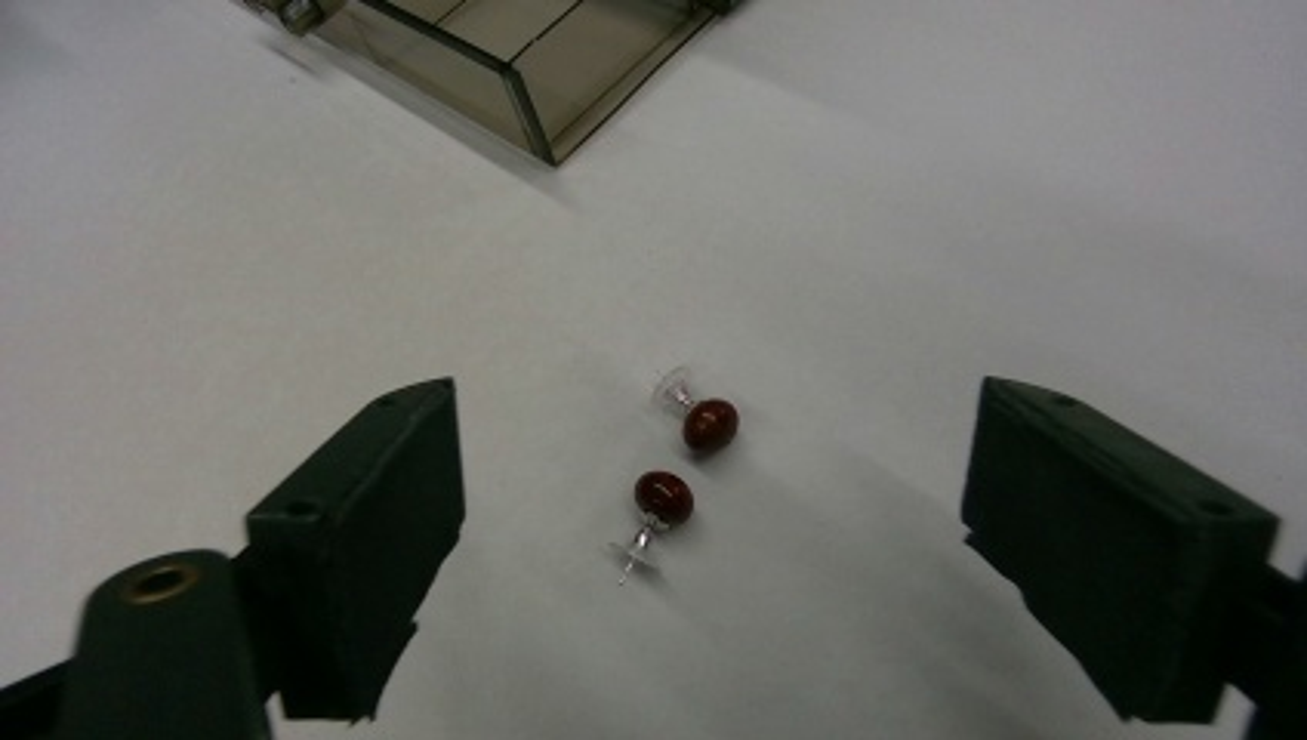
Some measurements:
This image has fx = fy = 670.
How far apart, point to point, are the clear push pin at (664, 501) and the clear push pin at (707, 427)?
16 millimeters

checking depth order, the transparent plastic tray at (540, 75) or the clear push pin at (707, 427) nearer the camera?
The clear push pin

